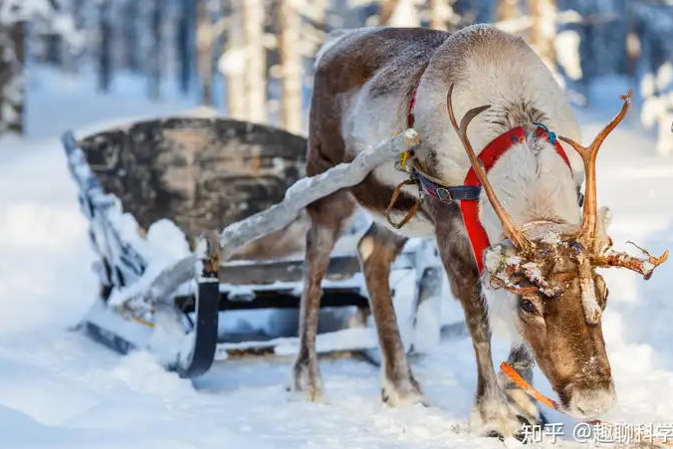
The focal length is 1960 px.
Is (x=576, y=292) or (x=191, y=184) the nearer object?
(x=576, y=292)

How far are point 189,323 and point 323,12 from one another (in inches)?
1711

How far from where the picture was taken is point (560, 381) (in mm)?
7703

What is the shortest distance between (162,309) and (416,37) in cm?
224

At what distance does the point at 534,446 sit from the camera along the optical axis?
9.06 meters

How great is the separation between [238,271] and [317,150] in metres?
1.07

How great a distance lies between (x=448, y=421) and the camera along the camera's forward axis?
33.1 ft

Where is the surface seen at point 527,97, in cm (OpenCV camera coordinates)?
(90, -60, 923)

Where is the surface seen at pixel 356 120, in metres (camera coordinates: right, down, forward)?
(0.12, -0.59, 11.25)

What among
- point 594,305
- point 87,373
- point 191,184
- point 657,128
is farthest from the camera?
point 657,128

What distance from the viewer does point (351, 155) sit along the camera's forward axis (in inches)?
448

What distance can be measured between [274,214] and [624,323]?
10.4ft

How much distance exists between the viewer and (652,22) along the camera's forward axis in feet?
243

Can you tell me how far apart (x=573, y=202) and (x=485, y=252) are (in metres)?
0.79

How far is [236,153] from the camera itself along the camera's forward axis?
15570 mm

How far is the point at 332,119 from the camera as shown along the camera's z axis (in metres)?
11.9

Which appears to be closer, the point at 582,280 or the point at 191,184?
the point at 582,280

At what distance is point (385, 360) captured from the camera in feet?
37.0

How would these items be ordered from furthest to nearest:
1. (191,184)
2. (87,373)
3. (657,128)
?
(657,128), (191,184), (87,373)

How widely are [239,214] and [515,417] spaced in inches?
237

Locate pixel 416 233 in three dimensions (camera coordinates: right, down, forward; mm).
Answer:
(434, 49, 10641)

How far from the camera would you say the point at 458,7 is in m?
75.6

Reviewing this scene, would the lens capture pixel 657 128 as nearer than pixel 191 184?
No
